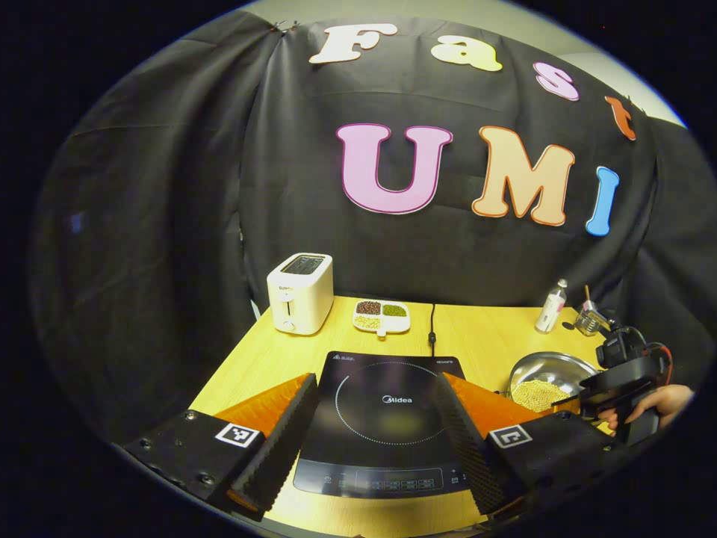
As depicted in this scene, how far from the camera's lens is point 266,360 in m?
0.449

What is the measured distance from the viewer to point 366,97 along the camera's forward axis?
1.607 feet

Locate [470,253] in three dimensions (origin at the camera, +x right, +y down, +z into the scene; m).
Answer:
(0.320, -0.052, 0.631)

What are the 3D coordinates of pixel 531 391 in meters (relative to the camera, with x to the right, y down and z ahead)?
(0.339, 0.278, 0.321)

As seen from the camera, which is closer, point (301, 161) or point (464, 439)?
point (464, 439)

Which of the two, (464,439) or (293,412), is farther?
(293,412)

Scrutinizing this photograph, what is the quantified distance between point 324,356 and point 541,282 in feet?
2.368

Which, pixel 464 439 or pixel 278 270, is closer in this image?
pixel 464 439

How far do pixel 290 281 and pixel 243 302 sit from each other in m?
0.394

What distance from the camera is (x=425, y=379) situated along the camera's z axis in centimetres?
37.0

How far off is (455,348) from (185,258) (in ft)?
2.438

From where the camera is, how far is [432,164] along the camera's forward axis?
0.541 m

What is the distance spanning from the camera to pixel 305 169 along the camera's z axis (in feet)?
2.001

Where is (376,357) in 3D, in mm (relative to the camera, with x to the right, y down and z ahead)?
(31, 191, 425)

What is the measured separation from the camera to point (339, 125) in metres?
0.541

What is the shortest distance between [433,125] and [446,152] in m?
0.092

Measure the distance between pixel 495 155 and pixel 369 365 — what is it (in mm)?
634

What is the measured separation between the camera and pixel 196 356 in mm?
559

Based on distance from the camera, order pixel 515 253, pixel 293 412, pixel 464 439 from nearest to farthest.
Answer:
pixel 464 439 < pixel 293 412 < pixel 515 253

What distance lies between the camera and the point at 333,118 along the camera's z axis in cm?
53.3

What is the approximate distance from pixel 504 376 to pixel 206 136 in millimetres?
1007

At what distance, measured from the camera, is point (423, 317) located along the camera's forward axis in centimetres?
65.0

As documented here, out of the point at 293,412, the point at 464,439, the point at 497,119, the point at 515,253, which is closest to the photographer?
the point at 464,439
